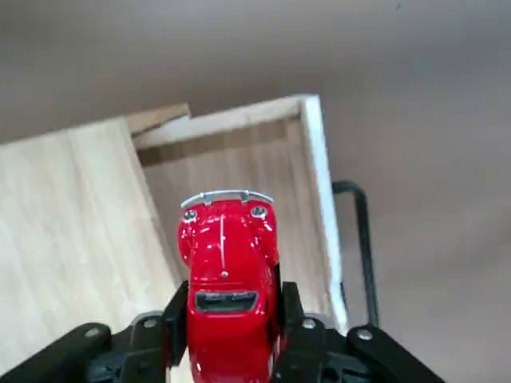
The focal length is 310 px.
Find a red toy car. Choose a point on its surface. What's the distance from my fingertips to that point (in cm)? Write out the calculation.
Where the fingertips would meet: at (240, 296), depth: about 15.6 cm
Red toy car: at (227, 235), depth: about 12.7 cm
Ahead = object depth - fingertip depth = 12.7 - 15.6 = -2.9 cm
Right of the fingertips: about -0.4 cm
Down from the fingertips: about -3.4 cm
Straight-line distance = sqrt(ahead^2 + right^2 + down^2) = sqrt((-2.9)^2 + (-0.4)^2 + (-3.4)^2) = 4.5 cm
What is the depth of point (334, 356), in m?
0.098
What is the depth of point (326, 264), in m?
0.270
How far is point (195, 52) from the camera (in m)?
0.354
